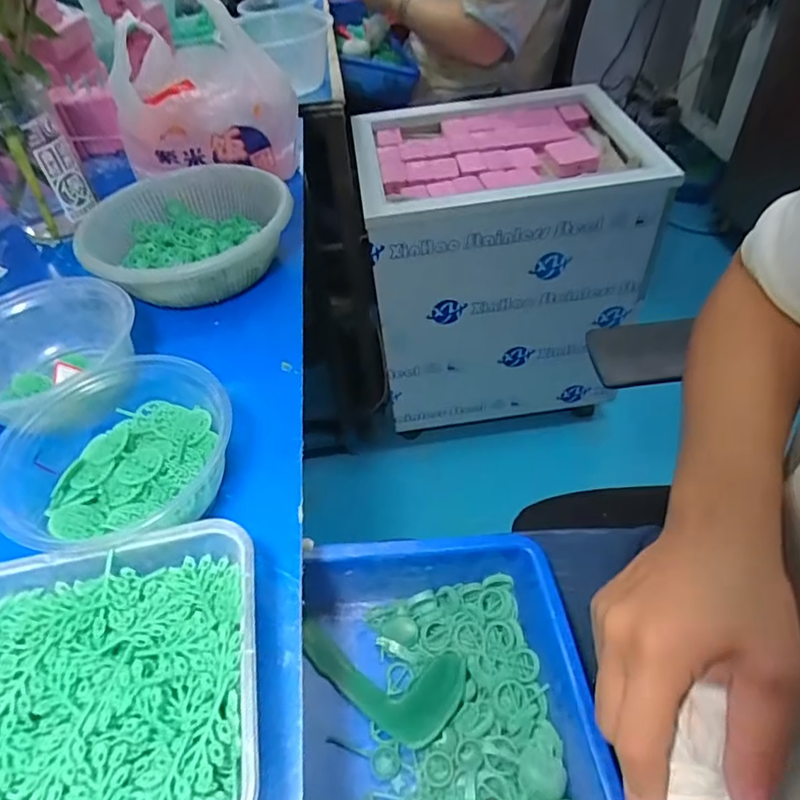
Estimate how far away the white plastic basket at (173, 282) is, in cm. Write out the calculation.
Endpoints: (73, 251), (293, 206)
Physical size ~ 20.9 cm
Size in pixels = sqrt((293 - 73)**2 + (251 - 206)**2) = 225 px
Focal length ~ 560 px
Depth = focal length * physical size / size in pixels = 560 * 20.9 / 225 = 52.0 cm
